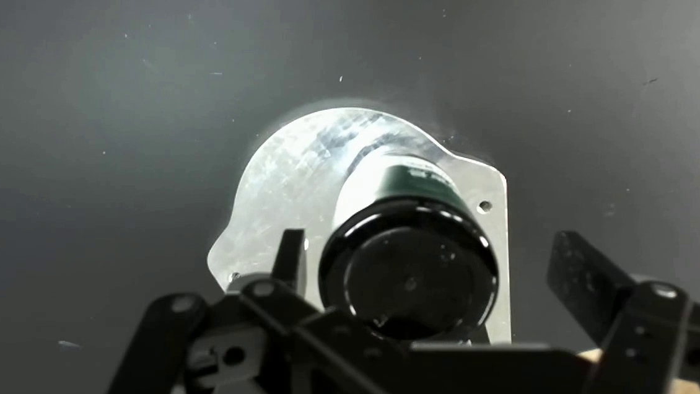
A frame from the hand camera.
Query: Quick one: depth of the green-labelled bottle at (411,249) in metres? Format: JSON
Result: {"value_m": 0.148}
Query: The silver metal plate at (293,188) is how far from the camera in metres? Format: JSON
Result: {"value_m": 0.268}
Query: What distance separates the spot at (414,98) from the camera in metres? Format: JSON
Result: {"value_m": 0.270}
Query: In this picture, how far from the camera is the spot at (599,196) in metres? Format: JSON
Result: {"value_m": 0.281}
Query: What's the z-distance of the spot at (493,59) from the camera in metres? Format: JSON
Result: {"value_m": 0.262}
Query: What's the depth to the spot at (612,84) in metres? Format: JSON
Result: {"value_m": 0.262}
